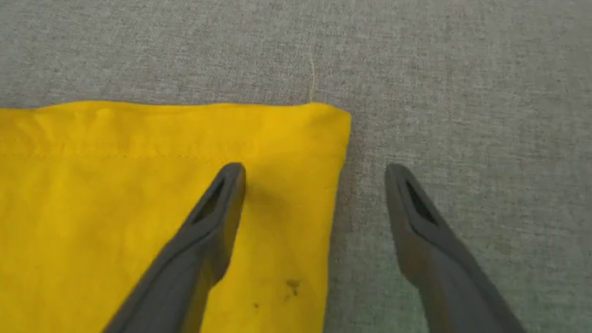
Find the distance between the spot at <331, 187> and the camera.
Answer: Maybe 124 mm.
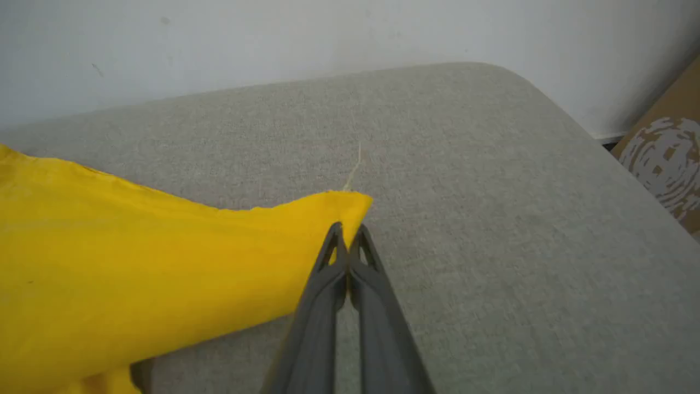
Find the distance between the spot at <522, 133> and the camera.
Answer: Maybe 241 mm.
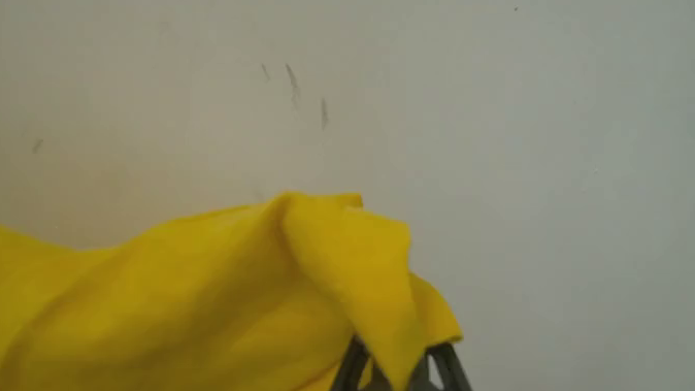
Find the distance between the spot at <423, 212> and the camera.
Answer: Maybe 281 mm.
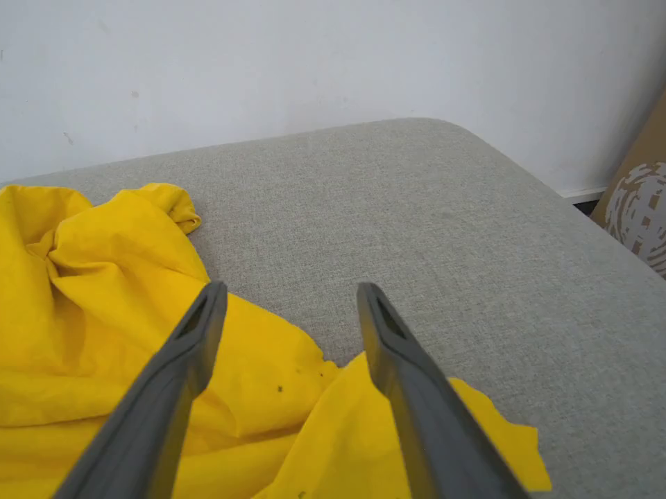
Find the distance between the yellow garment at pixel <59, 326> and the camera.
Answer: Maybe 189 mm.
